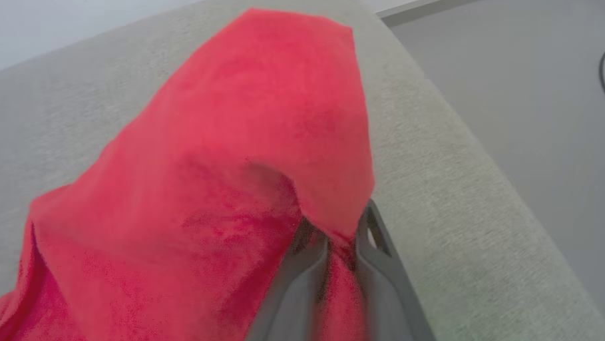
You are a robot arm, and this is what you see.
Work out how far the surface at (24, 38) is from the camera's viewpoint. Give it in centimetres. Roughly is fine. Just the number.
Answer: 45
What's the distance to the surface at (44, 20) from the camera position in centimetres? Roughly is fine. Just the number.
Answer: 44
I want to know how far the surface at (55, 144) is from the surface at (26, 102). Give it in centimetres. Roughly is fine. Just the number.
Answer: 7
